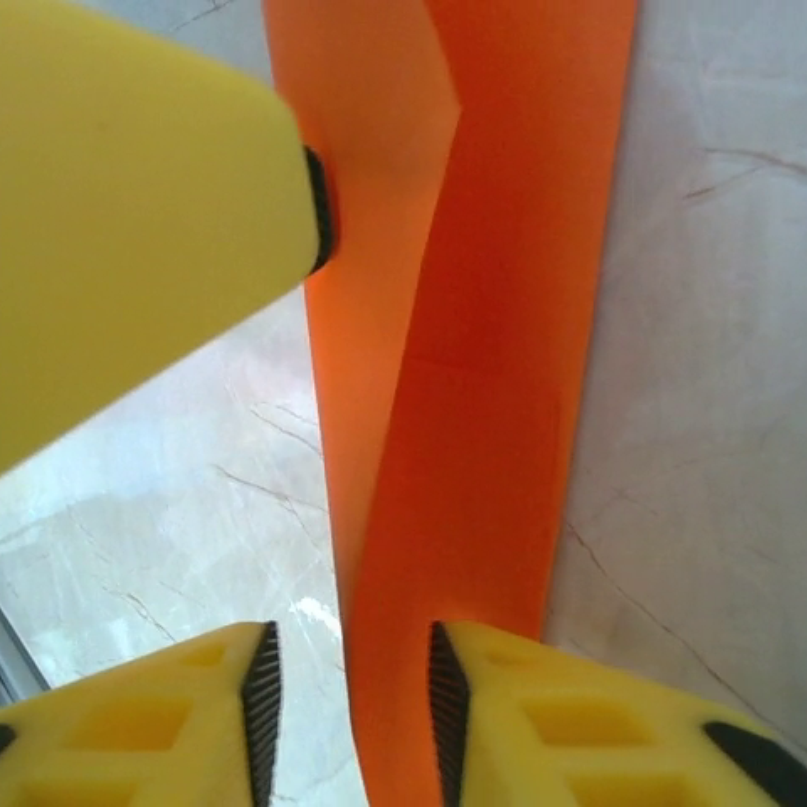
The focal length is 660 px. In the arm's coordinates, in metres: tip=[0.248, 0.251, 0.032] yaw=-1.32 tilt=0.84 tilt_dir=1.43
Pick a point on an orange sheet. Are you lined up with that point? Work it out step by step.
Orange sheet: at (461, 121)
Spot straight below the gripper: (438, 609)
Error right in the image ≈ 0.004 m
Error up in the image ≈ 0.072 m
Image right, in the arm's axes = (cos(yaw), sin(yaw)) = (cos(-1.32), sin(-1.32)) = (0.248, -0.969)
Image up, in the arm's axes = (-sin(yaw), cos(yaw)) = (0.969, 0.248)
Move = error right * image right + error up * image up = 0.004 * (0.248, -0.969) + 0.072 * (0.969, 0.248) = (0.071, 0.014) m
Target = tip + move = (0.248, 0.251) + (0.071, 0.014) = (0.319, 0.265) m
Length of the move = sqrt(0.071^2 + 0.014^2) = 0.072 m
Lined up (within 0.02 m)? 0.072 >= 0.02, so no
